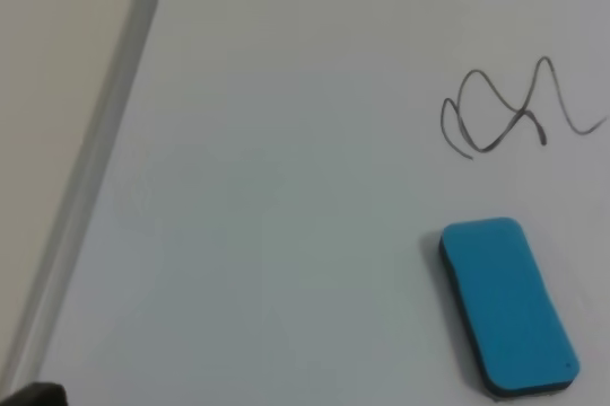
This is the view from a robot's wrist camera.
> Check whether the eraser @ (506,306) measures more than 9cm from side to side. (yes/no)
No.
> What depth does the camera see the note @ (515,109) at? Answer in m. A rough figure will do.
0.42m.
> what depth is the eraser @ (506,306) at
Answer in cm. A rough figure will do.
34cm.
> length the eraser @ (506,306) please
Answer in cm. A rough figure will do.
10cm.
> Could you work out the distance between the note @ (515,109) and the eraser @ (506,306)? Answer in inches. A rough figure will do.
6in.
